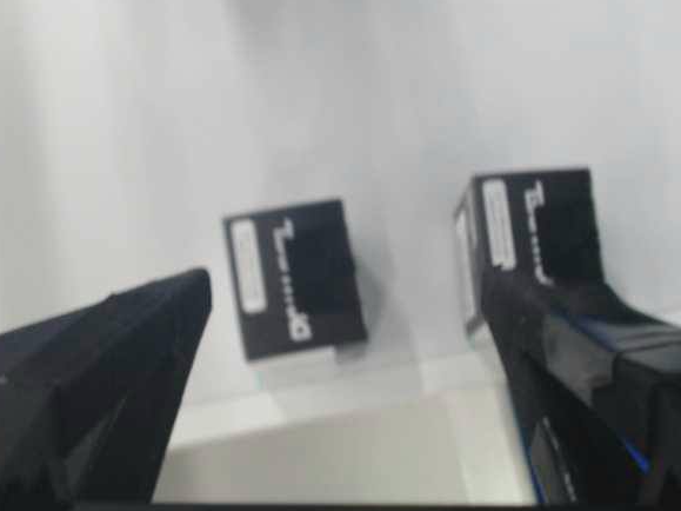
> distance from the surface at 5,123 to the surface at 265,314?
17.1cm.
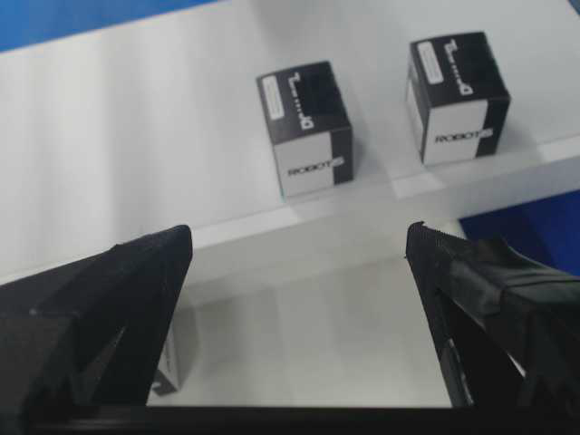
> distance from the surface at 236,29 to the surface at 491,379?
40.4cm.
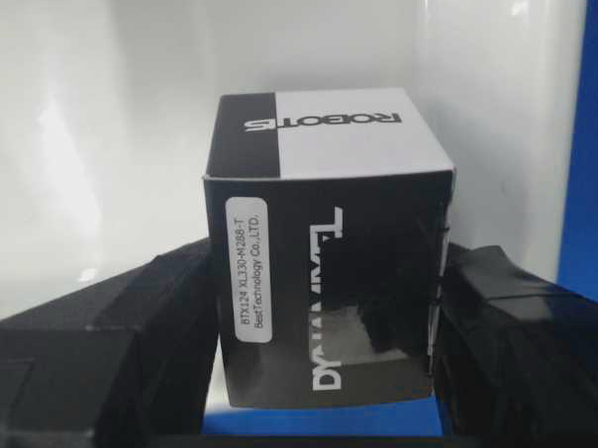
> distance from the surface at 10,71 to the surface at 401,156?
10.6cm.
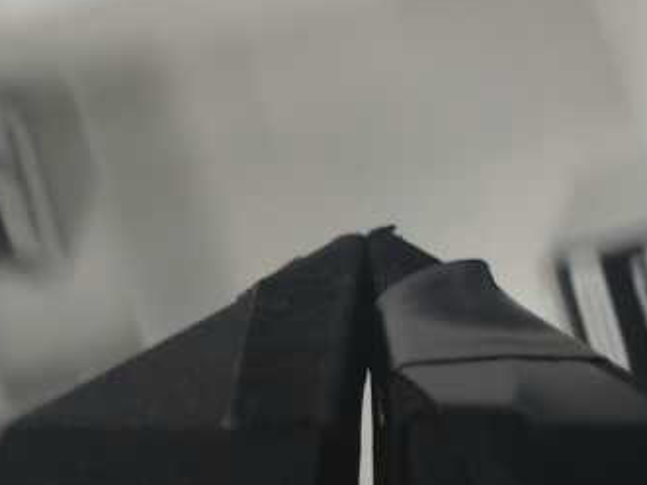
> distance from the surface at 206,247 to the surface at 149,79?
6.0cm.
